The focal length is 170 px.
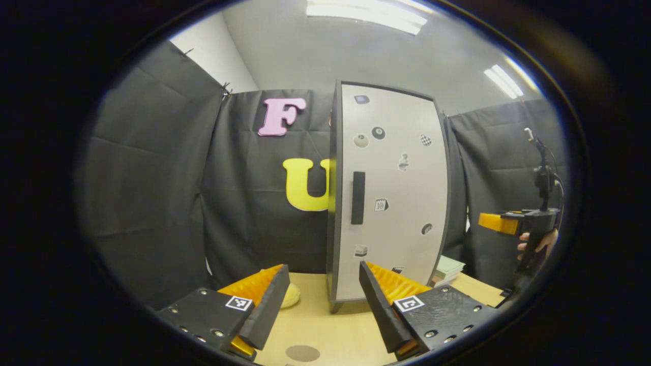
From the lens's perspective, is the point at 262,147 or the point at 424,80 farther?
the point at 424,80

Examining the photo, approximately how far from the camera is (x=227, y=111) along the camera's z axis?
859mm

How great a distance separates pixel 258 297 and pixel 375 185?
1.288 ft

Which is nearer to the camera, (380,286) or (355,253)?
(380,286)

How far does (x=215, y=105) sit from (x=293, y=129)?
1.995 feet

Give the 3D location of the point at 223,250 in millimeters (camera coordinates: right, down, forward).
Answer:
(-608, 438, 766)

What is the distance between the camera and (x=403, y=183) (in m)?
0.422

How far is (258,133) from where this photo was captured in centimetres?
90.2

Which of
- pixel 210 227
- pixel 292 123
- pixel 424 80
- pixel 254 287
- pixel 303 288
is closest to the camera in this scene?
pixel 254 287

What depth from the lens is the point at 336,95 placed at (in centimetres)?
44.2

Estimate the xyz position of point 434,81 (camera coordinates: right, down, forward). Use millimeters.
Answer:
(1552, -1686, 1422)

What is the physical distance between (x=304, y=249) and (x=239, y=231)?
39.6 centimetres

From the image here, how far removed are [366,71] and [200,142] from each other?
2176 mm

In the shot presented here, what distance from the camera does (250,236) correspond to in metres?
0.827

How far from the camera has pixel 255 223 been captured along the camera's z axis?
82.9 cm

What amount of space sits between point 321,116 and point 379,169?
0.734 m

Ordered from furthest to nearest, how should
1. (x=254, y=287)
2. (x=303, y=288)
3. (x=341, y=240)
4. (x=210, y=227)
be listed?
(x=210, y=227) → (x=303, y=288) → (x=341, y=240) → (x=254, y=287)

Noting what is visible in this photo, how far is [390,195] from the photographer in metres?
0.418

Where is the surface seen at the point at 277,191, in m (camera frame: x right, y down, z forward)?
(-0.255, 0.032, 0.857)

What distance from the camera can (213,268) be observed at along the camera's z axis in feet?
2.455

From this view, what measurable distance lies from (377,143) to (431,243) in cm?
41.1

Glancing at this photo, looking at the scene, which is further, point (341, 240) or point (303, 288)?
point (303, 288)

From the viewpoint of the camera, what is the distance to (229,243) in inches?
31.00
